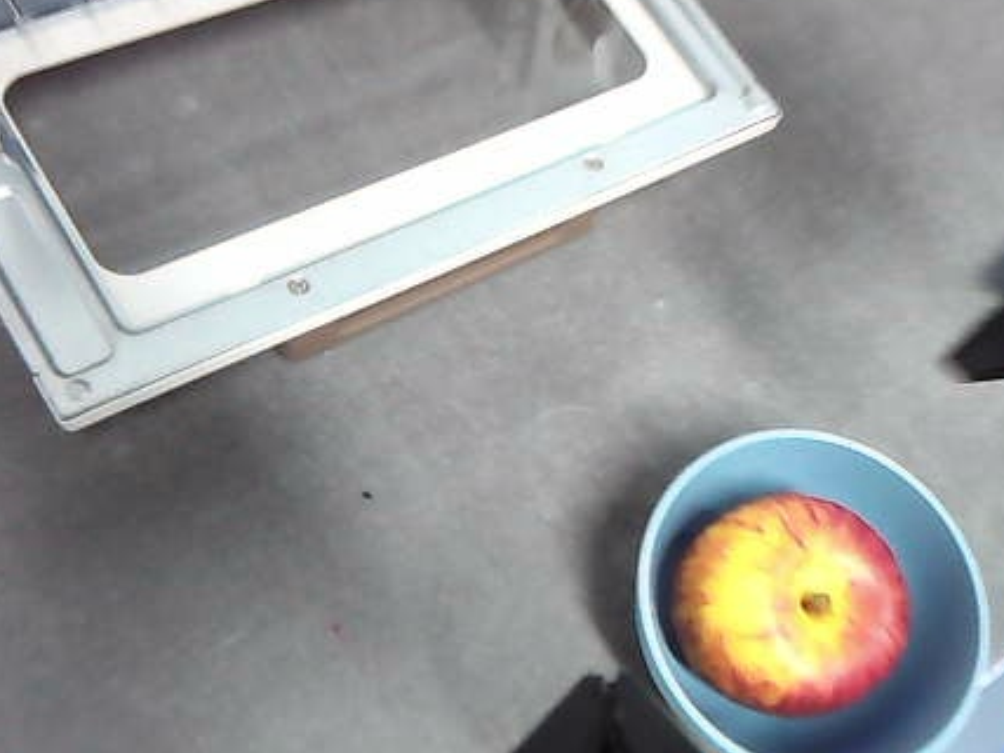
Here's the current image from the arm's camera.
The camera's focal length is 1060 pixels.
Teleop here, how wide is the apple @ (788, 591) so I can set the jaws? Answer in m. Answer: 0.077m
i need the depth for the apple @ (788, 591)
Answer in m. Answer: 0.338m
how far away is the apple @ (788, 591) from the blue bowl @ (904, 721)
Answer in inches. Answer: 2.5in
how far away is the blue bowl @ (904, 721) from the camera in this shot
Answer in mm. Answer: 357mm
